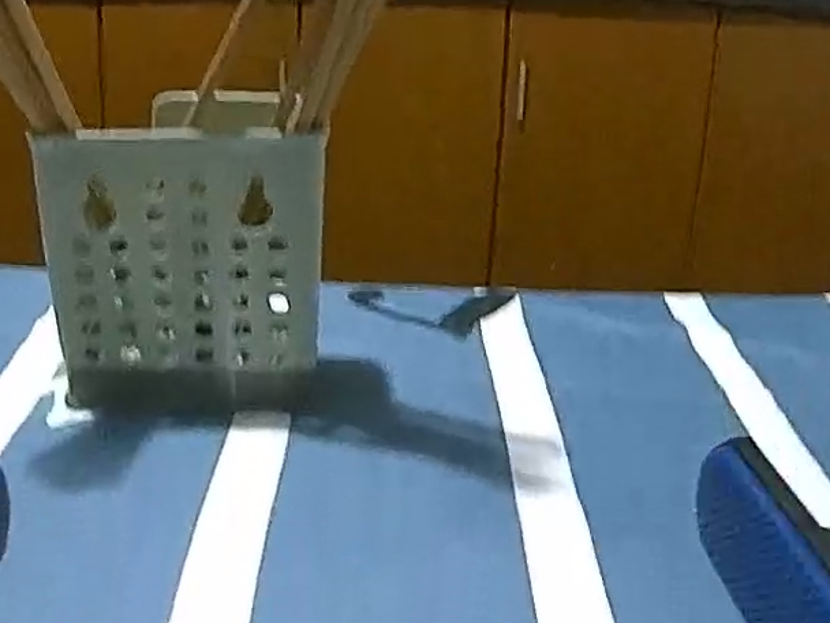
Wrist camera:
1. Does the perforated holder near (182, 238) come in narrower than 30 centimetres?
A) No
B) Yes
B)
2. Keeping the camera still, which direction would the perforated holder near (182, 238) have to move to be centred left-to-right in the image? Pick left or right.
A) left
B) right
B)
